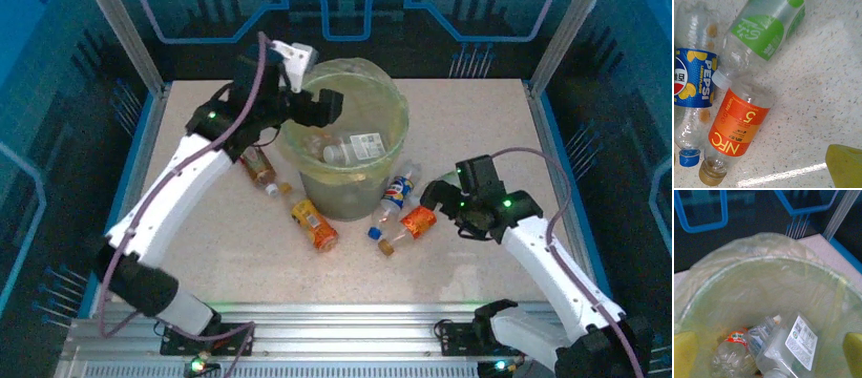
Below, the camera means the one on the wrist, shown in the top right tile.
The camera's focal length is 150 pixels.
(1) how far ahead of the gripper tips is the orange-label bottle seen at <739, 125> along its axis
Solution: 73 mm.
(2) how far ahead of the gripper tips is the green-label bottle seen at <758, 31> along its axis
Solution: 109 mm.
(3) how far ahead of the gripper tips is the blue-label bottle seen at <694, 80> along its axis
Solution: 120 mm.
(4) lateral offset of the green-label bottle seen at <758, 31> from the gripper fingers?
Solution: Right 10 mm.
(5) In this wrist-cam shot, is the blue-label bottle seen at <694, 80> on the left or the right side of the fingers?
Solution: Left.
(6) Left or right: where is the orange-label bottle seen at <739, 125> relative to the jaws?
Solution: Left.
